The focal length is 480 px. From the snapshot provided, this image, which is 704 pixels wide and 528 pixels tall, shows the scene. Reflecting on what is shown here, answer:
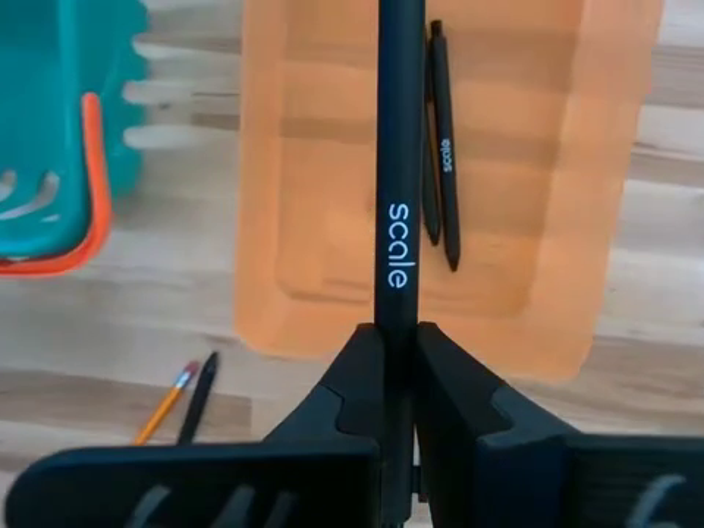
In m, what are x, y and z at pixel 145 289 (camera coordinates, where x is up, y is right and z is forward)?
(-0.017, -0.137, 0.316)

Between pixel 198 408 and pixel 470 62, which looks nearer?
pixel 470 62

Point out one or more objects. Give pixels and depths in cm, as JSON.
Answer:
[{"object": "black pen", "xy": [395, 162], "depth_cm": 9.1}, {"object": "orange tray", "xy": [302, 176], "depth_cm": 29.2}]

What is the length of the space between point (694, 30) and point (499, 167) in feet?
0.44

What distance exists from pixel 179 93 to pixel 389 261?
0.790ft

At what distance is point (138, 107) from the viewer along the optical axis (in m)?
0.29

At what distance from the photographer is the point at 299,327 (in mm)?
316

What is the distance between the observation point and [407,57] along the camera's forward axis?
8.8 cm

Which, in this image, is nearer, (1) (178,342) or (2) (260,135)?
(2) (260,135)

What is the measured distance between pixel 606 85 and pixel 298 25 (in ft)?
0.61

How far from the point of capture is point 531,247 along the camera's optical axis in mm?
303

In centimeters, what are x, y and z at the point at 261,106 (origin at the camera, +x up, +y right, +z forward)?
(9.4, -5.4, 28.3)

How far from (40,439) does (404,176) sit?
38.0cm

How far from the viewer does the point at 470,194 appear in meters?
0.29

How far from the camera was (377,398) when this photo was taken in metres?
0.07

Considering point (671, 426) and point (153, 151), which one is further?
point (671, 426)

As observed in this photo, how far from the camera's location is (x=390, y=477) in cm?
9.5

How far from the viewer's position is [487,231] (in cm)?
30.0
